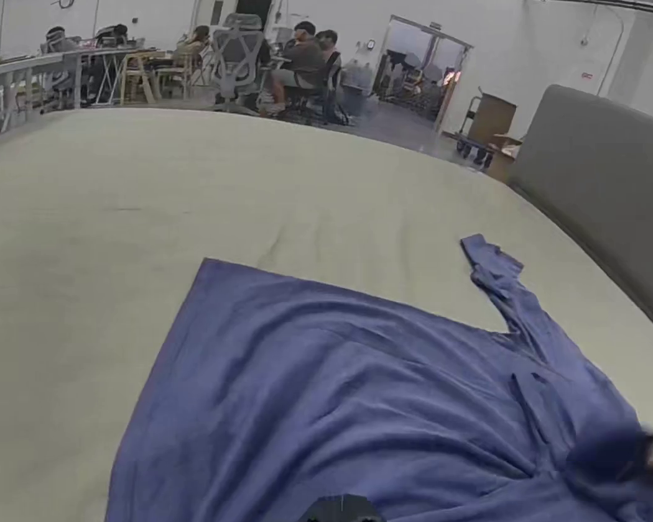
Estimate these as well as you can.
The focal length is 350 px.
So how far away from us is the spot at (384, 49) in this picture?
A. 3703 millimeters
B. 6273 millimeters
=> B.
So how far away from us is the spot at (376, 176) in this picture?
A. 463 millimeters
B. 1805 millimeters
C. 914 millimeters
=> C.
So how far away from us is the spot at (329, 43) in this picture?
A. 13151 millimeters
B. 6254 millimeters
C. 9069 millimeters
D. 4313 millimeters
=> D.
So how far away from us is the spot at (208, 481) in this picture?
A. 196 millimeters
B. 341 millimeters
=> A.
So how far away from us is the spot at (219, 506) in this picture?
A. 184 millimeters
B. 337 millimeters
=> A.
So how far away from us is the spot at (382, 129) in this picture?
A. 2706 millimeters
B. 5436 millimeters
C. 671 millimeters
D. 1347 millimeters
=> B.
